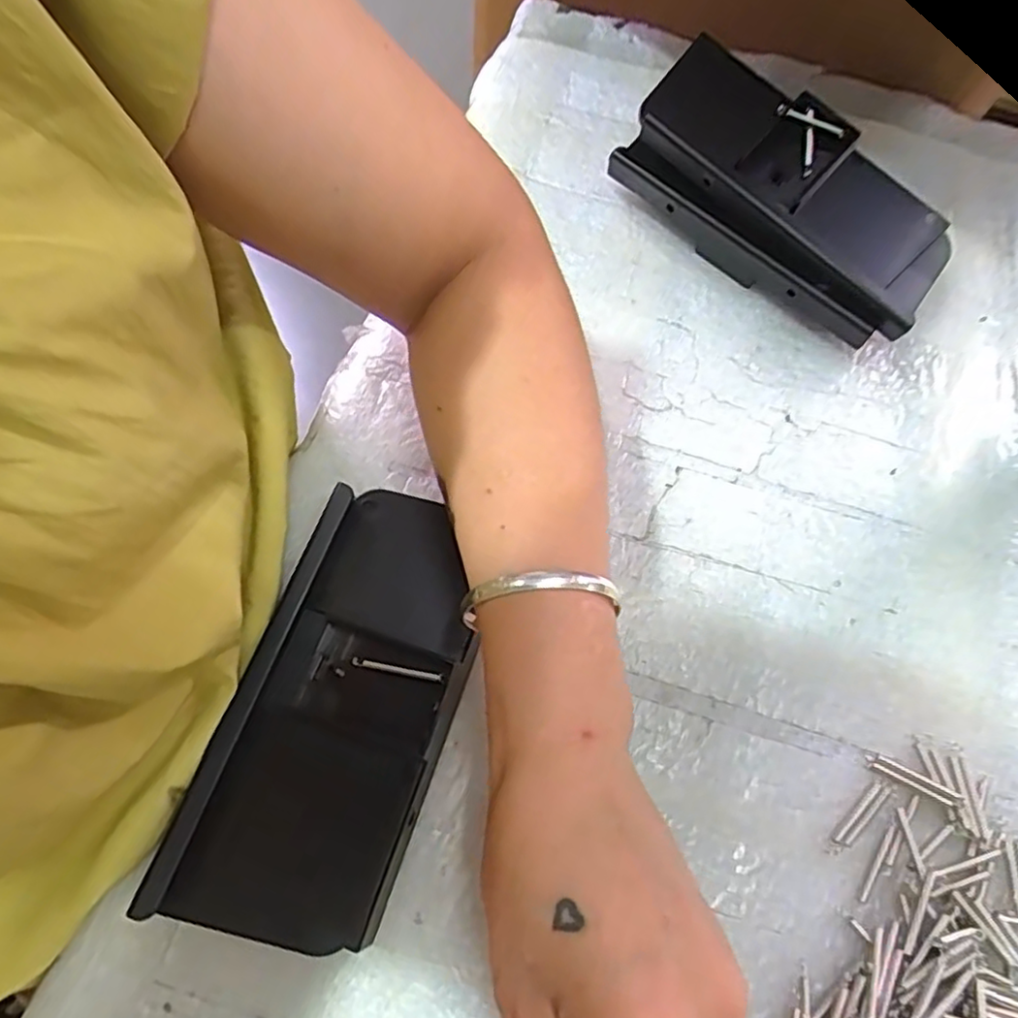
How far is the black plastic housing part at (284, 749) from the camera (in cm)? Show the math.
Edges: (439, 503), (229, 934)
Real size ~ 19.1 cm
Size in pixels = sqrt((439 - 229)**2 + (934 - 503)**2) = 479 px
Focal length ~ 650 px
Distance from the camera = focal length * real size / size in pixels = 650 * 19.1 / 479 = 25.9 cm
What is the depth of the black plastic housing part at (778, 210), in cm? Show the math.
Edges: (647, 97), (926, 297)
Real size ~ 18.3 cm
Size in pixels = sqrt((926 - 647)**2 + (297 - 97)**2) = 343 px
Distance from the camera = focal length * real size / size in pixels = 650 * 18.3 / 343 = 34.7 cm
